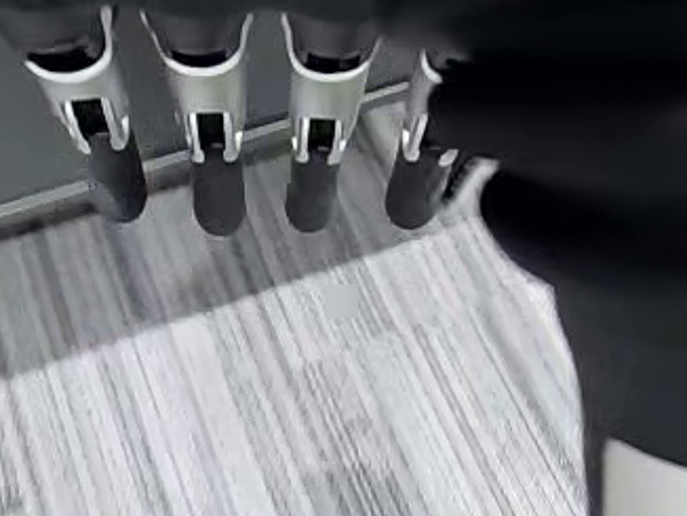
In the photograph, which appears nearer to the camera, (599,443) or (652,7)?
(652,7)

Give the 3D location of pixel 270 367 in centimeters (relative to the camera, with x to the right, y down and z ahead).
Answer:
(-6.9, 10.2, 59.7)

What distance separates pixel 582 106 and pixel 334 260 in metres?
0.587

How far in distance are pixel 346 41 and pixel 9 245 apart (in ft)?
2.018

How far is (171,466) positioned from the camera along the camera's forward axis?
551 millimetres

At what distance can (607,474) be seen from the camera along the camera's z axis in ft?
0.290

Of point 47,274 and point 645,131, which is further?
point 47,274

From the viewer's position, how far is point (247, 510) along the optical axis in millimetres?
538

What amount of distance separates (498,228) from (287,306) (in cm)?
55.5

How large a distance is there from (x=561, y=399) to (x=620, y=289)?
1.866 feet

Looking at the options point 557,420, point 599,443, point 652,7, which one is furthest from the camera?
point 557,420

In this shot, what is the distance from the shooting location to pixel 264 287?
0.635 meters

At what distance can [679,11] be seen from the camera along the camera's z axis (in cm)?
6.0

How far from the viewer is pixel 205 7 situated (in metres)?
0.087

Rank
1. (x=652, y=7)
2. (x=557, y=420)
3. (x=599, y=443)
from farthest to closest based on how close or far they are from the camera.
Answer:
1. (x=557, y=420)
2. (x=599, y=443)
3. (x=652, y=7)

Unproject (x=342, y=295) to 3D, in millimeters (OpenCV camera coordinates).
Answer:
(-3, 38, 634)

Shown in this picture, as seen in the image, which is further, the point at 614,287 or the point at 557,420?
the point at 557,420

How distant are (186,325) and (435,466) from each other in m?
0.263

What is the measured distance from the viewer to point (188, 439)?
1.845ft

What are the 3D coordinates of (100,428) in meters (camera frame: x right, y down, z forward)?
(-0.219, 0.152, 0.562)

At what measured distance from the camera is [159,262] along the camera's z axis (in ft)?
2.105

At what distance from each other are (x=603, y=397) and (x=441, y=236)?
1.950ft

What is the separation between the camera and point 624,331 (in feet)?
0.241
